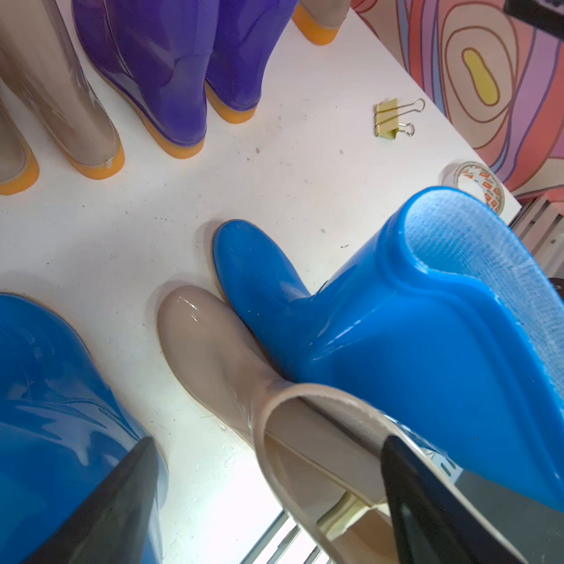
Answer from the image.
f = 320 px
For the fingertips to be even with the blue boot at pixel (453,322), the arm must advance 56 mm.
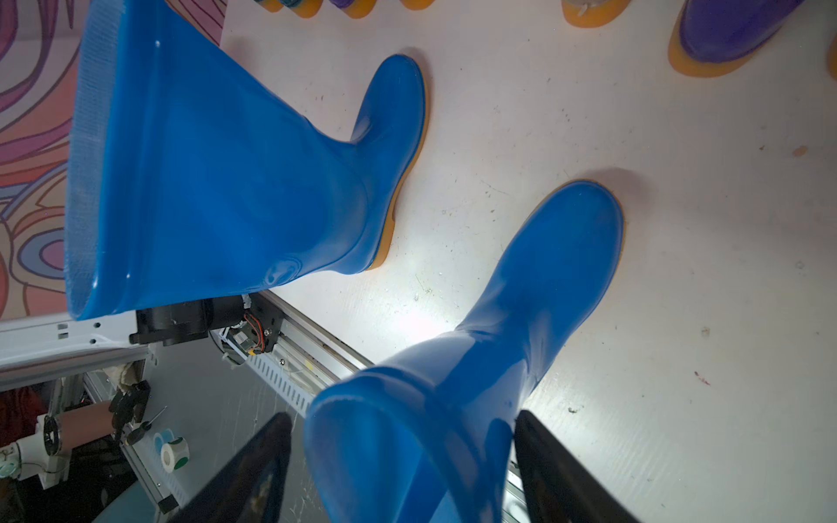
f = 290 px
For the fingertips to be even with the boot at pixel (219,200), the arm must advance 114 mm.
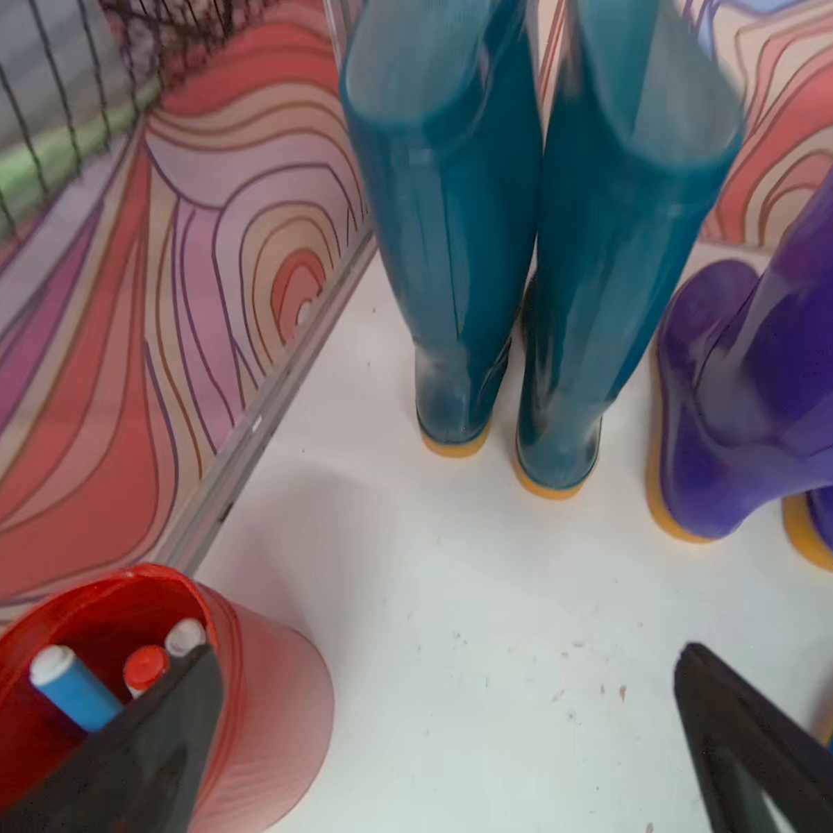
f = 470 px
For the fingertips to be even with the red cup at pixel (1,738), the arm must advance 43 mm.
